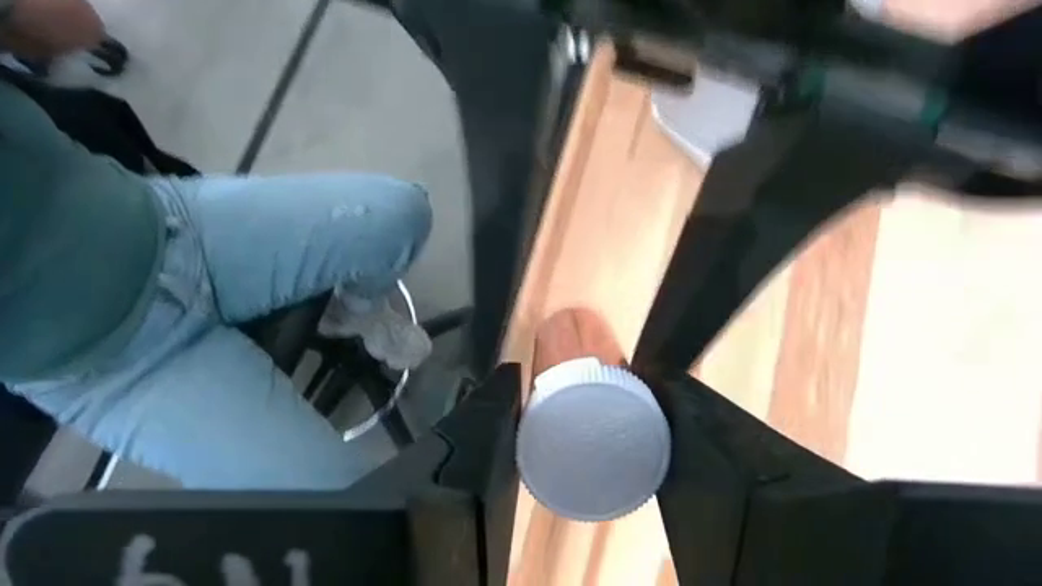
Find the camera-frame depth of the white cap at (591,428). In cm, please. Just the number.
8.7
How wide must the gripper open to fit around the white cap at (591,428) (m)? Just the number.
0.025
